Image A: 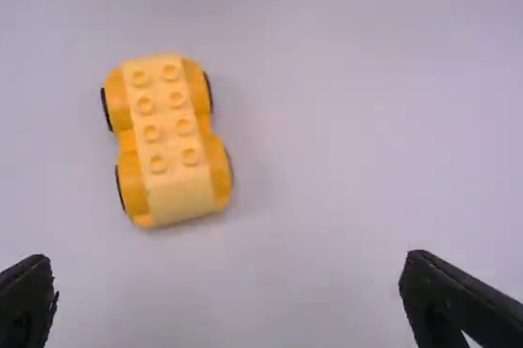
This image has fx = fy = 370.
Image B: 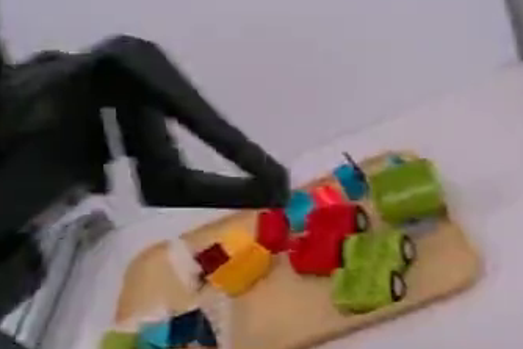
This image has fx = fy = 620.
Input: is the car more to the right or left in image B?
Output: Right
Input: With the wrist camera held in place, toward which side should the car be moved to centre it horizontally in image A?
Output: Right
